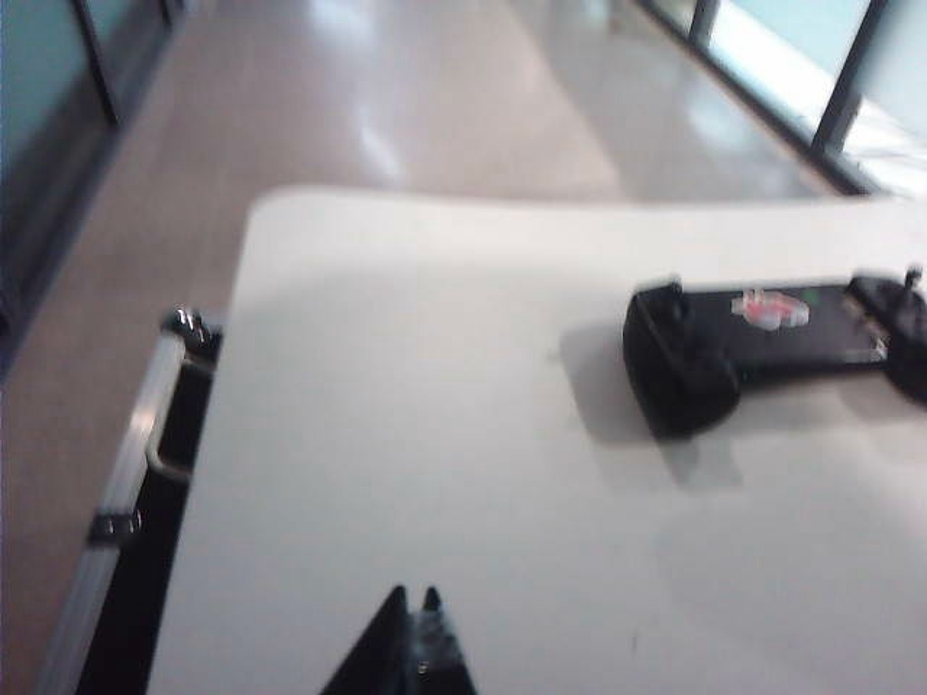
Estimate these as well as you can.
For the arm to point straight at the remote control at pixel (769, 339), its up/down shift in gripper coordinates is 12.1 cm down.
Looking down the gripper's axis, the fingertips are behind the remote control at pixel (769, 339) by 31.3 cm.
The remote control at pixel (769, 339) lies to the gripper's right.
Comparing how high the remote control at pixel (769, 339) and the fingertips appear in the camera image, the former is higher.
